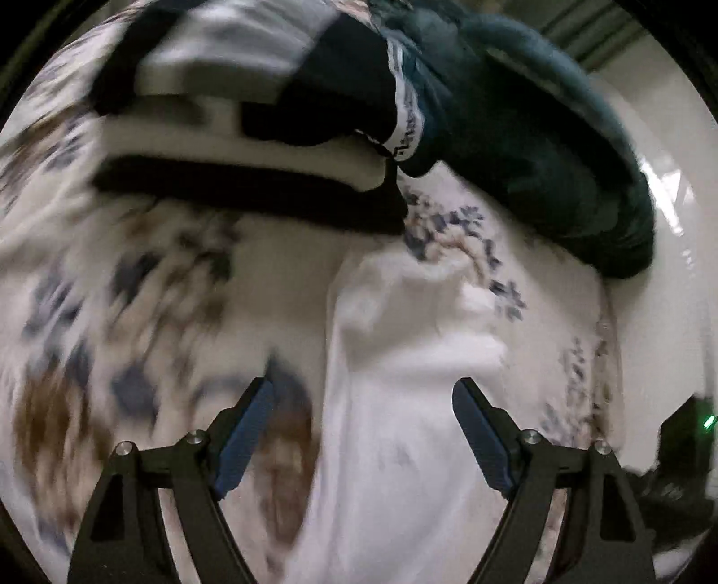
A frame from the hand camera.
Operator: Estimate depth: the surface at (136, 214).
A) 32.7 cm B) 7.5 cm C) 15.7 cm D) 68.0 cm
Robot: C) 15.7 cm
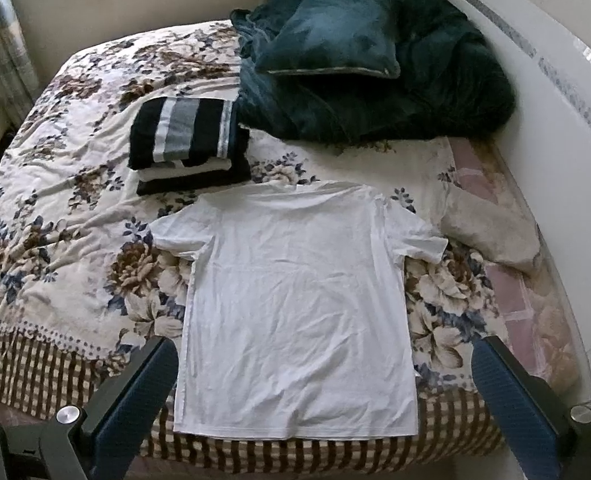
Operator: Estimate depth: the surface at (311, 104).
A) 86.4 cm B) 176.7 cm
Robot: A) 86.4 cm
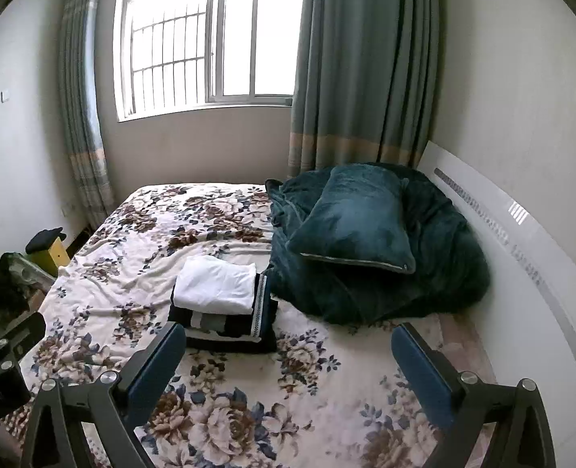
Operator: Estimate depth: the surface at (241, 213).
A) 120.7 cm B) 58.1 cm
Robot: A) 120.7 cm
